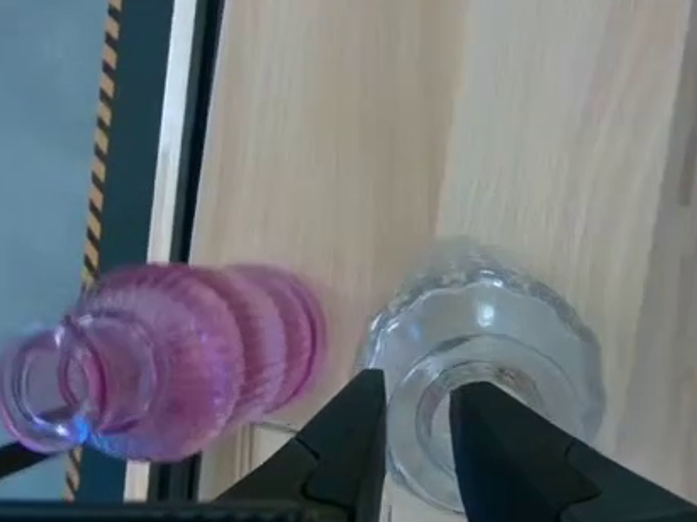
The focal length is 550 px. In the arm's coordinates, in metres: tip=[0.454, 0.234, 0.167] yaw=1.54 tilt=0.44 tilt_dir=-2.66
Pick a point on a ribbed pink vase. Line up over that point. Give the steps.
Ribbed pink vase: pixel (185, 348)
Spot straight below the gripper: (425, 395)
Gap right in the image ≈ -0.069 m
Gap up in the image ≈ 0.008 m
Image right, in the arm's axes = (cos(yaw), sin(yaw)) = (cos(1.54), sin(1.54)) = (0.031, 1.000)
Image up, in the arm's axes = (-sin(yaw), cos(yaw)) = (-1.000, 0.031)
Move = gap right * image right + gap up * image up = -0.069 * (0.031, 1.000) + 0.008 * (-1.000, 0.031) = (-0.010, -0.069) m
New position = tip + move = (0.454, 0.234) + (-0.010, -0.069) = (0.444, 0.165) m
Distance to move = sqrt((-0.010)^2 + (-0.069)^2) = 0.070 m
Lined up to begin with (within 0.02 m)? 0.070 >= 0.02, so no
